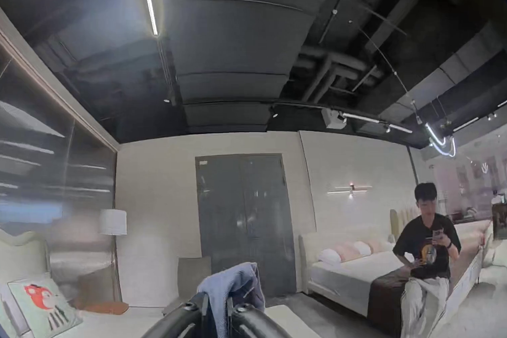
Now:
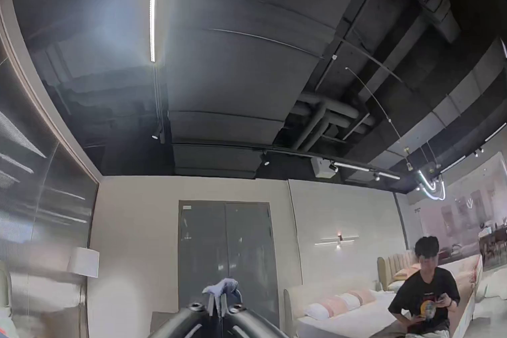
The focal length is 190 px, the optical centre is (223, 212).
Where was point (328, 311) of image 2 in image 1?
[340, 256]
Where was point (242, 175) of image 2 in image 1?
[254, 129]
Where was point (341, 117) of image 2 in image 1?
[349, 69]
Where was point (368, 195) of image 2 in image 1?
[380, 147]
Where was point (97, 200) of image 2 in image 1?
[117, 168]
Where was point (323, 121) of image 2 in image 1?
[330, 73]
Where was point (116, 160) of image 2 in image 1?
[131, 127]
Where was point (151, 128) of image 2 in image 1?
[162, 93]
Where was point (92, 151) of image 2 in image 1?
[107, 122]
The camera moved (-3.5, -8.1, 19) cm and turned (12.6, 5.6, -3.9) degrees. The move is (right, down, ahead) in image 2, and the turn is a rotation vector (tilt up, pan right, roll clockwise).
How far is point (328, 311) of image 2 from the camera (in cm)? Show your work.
Match in image 1: (340, 256)
Lens distortion: too large to triangulate
Depth by eye ≈ 201.4 cm
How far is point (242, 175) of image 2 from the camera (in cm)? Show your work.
Match in image 1: (254, 129)
Lens distortion: too large to triangulate
Depth by eye ≈ 307.5 cm
